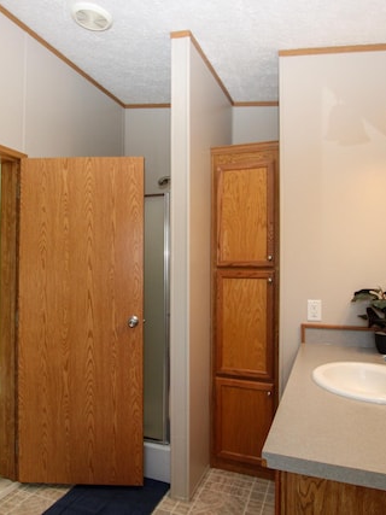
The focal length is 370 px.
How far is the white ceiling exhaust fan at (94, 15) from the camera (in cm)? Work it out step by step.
Edge pixels: (71, 11), (112, 23)
Actual span ≈ 22.2 cm
Span in pixels = √((112 − 71)² + (23 − 11)²) = 43 px
Depth = focal length × actual span / span in pixels = 370 × 22.2 / 43 = 191.0 cm
